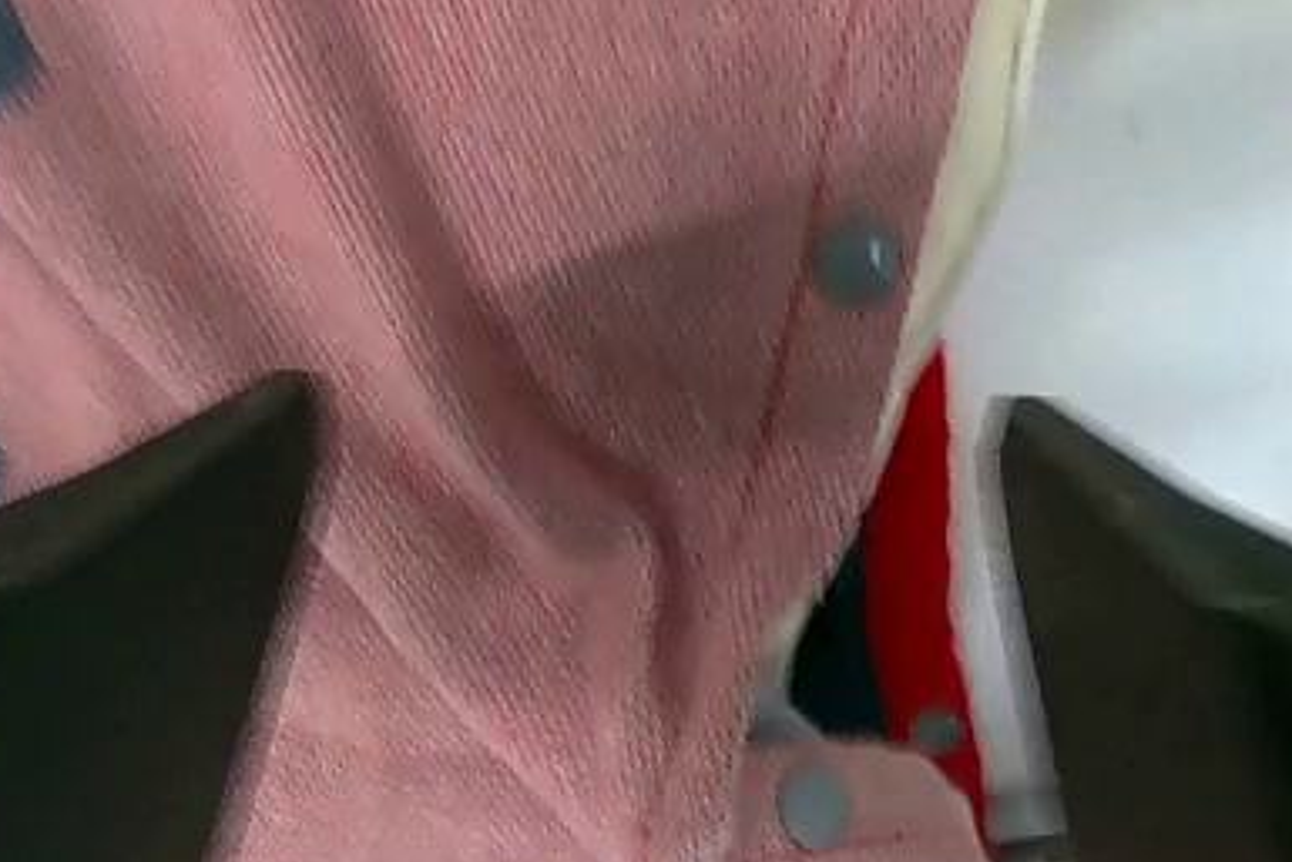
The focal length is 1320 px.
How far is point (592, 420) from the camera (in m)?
0.187
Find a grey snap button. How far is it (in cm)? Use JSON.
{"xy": [813, 796], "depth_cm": 19.6}
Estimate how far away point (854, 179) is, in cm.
17.9
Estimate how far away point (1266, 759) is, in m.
0.078
